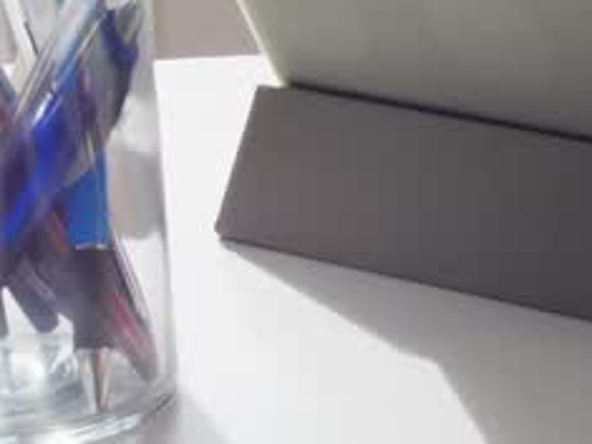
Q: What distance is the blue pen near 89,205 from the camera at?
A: approx. 37.6 in
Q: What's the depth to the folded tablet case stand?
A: approx. 41.2 in
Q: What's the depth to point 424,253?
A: approx. 42.3 in
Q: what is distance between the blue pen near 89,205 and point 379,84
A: approx. 6.7 in
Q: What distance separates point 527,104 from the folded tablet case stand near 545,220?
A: approx. 1.5 in
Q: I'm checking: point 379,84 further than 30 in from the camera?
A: yes
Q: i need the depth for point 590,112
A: approx. 41.1 in
